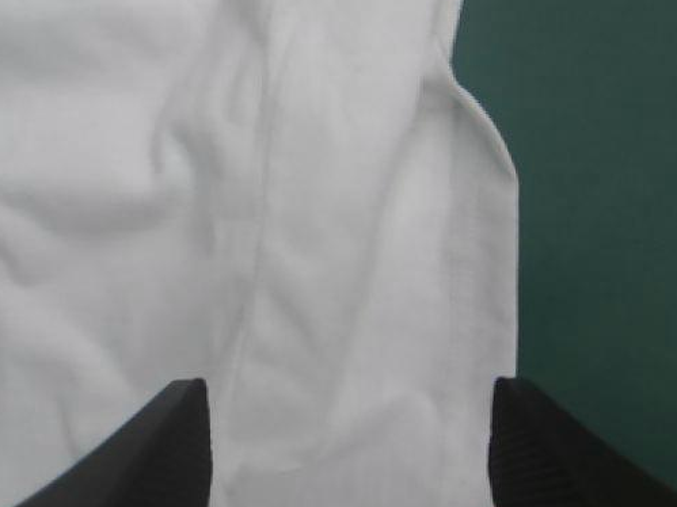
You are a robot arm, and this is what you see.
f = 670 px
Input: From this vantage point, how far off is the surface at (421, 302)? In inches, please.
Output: 8.8
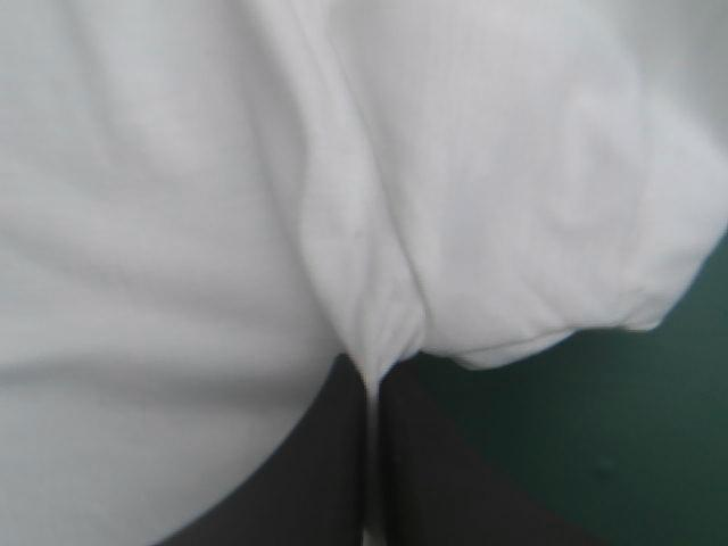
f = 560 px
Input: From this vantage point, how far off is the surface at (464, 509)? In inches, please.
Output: 2.6
